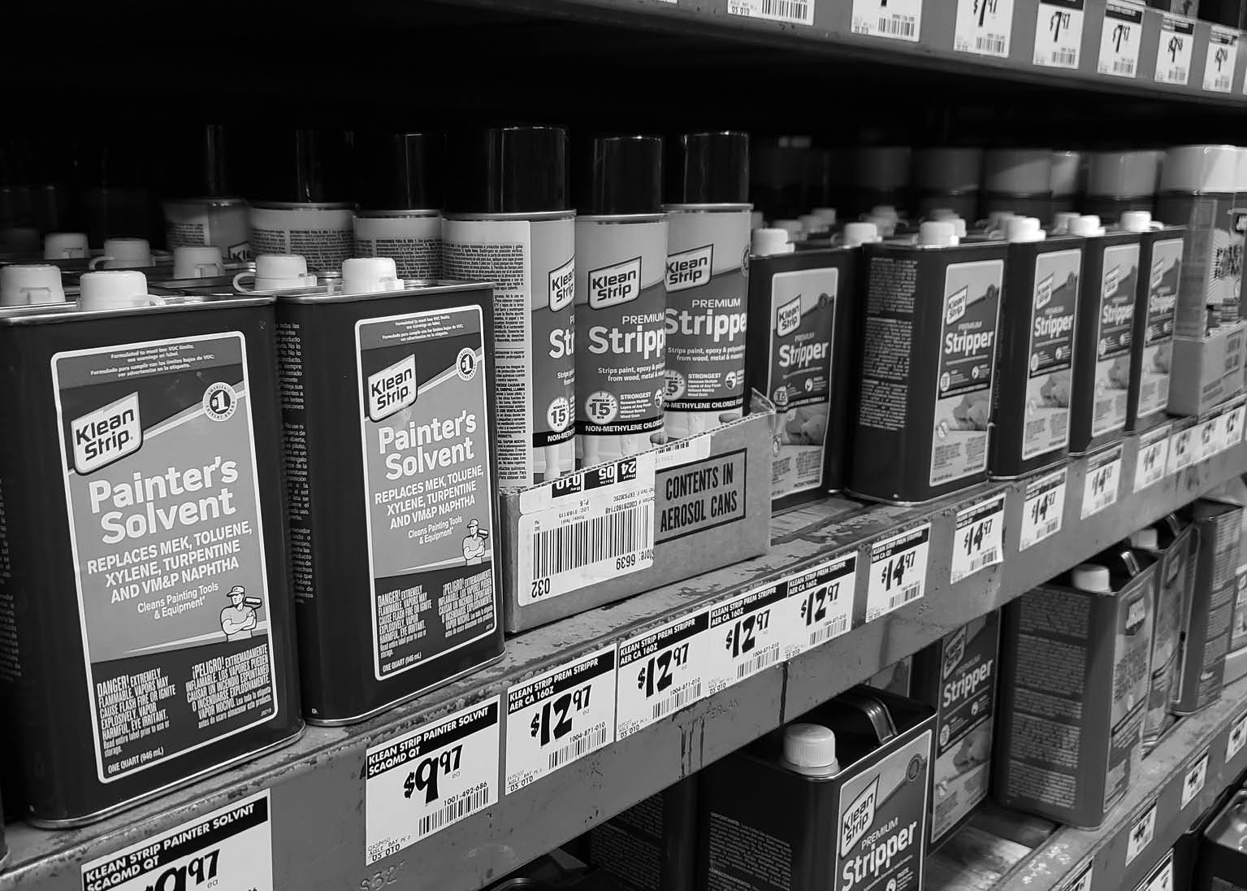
Input: 9 cm of clearance, enough for the black aerosol cap at (625, 175)? True or false?
Output: True.
Input: How far off is the price tag at (197, 854) from whoever took this picture? Answer in centimetres. Digits only.
Output: 69.8
Input: Give me the range from the camera to the aerosol spray can at (526, 289). Answer in centimetres. Digits only.
Output: 82.8
